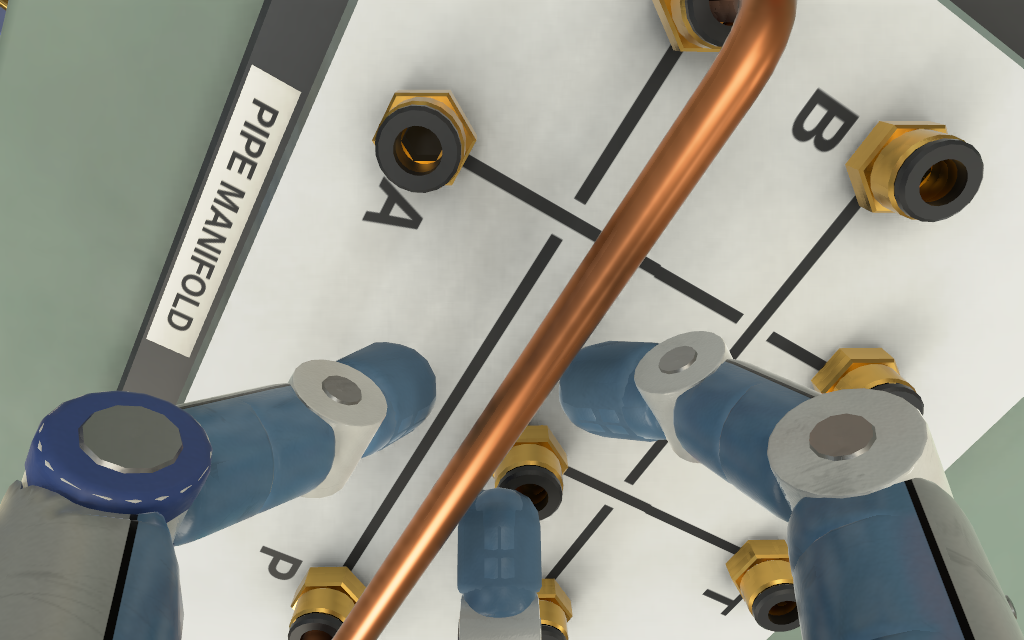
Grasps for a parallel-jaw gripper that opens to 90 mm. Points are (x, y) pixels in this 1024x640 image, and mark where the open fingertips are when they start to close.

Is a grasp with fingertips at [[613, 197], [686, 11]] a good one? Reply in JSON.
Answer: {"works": false, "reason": "misses"}

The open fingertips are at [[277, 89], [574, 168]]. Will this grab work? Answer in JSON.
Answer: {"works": false, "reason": "blocked"}

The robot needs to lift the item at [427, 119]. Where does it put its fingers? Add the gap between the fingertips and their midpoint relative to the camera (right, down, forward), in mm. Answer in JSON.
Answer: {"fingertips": [[403, 209], [461, 53]], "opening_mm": 33, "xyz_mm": [-16, -38, 130]}

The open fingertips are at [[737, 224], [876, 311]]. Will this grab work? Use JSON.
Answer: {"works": false, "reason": "misses"}

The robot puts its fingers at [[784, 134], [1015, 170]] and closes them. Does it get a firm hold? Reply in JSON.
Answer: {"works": true}

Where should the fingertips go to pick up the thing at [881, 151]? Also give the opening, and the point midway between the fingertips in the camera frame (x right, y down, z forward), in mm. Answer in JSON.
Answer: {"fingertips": [[843, 257], [957, 62]], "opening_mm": 43, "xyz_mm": [81, -32, 135]}

